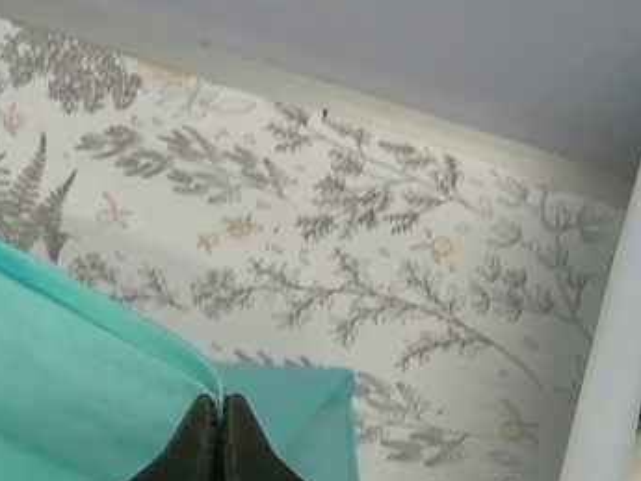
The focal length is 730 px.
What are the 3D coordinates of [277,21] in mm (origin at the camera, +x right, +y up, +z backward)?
(-22, 109, -379)

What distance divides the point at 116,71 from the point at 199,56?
0.044m

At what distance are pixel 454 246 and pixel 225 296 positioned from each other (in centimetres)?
11.0

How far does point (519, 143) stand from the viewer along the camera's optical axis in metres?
0.384

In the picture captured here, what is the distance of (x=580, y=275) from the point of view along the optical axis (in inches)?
13.92

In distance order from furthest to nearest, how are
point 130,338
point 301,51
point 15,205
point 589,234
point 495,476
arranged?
point 301,51, point 589,234, point 15,205, point 495,476, point 130,338

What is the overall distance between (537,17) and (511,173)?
0.074 metres

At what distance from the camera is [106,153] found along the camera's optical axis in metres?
0.358

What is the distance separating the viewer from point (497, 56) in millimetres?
358

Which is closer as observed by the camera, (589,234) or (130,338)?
(130,338)

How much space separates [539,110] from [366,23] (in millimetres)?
94

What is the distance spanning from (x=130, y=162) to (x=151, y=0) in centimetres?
9.5

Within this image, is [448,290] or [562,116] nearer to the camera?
[448,290]

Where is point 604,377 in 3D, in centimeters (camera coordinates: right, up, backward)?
(8.3, -4.1, -22.3)

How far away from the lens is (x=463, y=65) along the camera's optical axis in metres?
0.368

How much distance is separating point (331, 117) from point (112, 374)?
0.234 metres

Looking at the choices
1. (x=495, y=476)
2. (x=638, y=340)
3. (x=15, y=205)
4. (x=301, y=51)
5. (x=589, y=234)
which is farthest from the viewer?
(x=301, y=51)

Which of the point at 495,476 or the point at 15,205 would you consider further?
the point at 15,205

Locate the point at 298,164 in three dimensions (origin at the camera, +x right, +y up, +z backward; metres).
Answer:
(-0.012, 0.037, -0.365)

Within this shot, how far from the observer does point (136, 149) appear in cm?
36.0

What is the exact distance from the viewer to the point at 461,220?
0.360 metres

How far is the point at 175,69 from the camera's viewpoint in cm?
38.3

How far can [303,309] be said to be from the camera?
1.093ft
